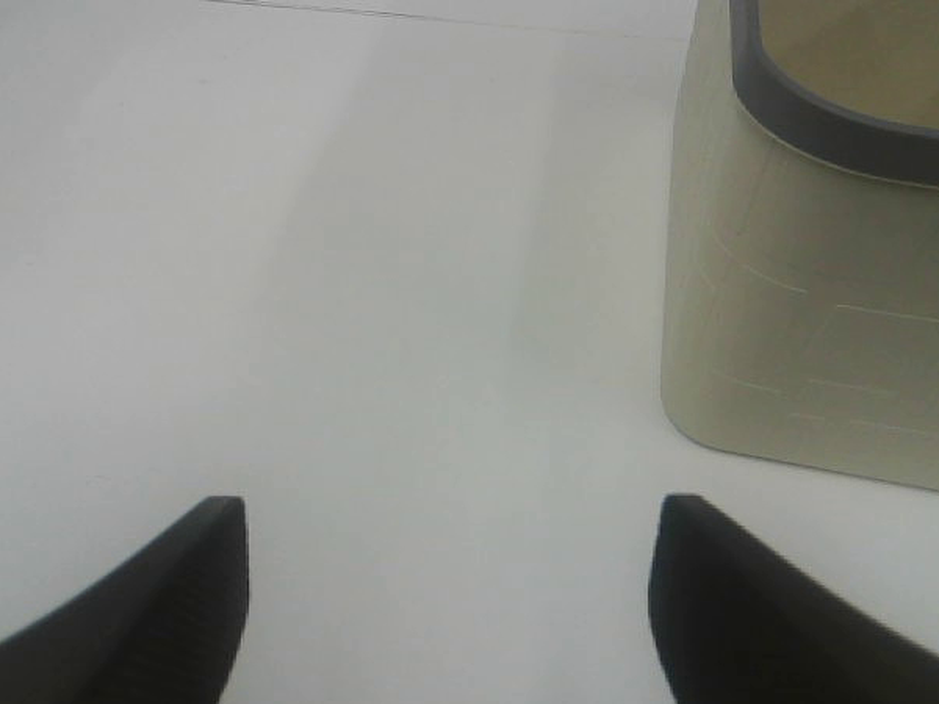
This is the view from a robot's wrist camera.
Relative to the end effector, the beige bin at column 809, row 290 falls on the right.
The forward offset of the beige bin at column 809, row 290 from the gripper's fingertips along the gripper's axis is 7 inches.
